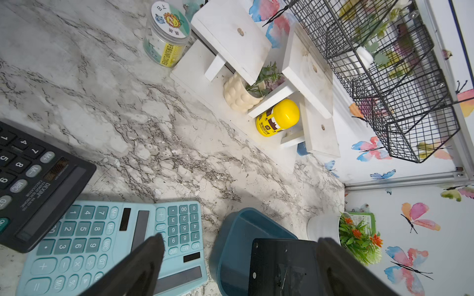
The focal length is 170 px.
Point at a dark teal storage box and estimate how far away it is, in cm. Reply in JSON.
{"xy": [247, 225], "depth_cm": 43.6}
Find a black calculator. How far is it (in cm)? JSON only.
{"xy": [45, 177], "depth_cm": 23.5}
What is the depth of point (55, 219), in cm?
22.2
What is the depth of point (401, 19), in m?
0.321
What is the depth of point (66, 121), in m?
0.277
